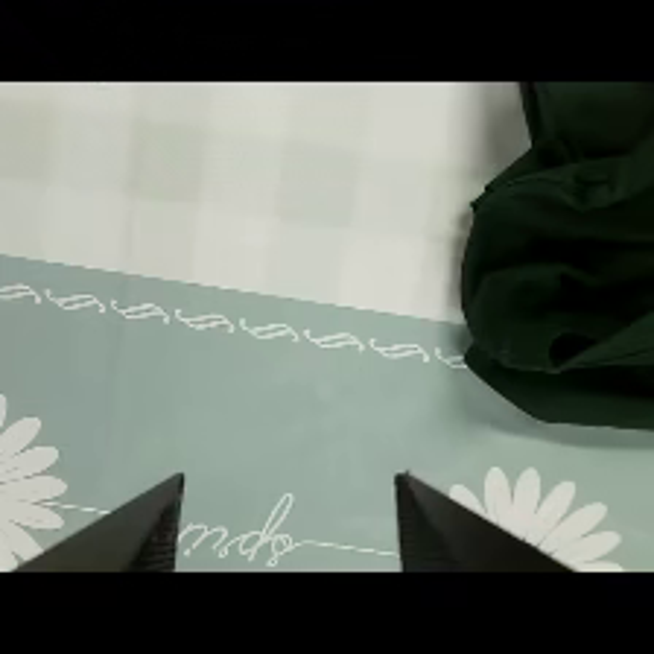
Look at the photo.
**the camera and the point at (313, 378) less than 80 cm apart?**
Yes

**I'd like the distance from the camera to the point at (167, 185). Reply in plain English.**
It's 35.6 cm away.

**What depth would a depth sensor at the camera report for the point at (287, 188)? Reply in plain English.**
The camera is 35.4 cm from the point at (287, 188).

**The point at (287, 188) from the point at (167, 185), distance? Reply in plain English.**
I'd say 6.4 cm.

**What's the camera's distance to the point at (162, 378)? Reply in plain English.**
About 37.4 cm from the camera.

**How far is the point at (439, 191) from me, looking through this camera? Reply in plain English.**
The depth is 35.2 cm.

